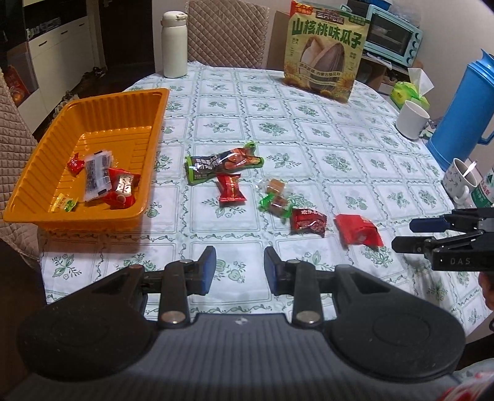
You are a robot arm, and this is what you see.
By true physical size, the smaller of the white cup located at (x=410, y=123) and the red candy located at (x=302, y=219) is the red candy.
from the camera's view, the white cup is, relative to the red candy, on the right.
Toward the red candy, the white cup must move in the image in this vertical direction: down.
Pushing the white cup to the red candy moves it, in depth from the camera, closer
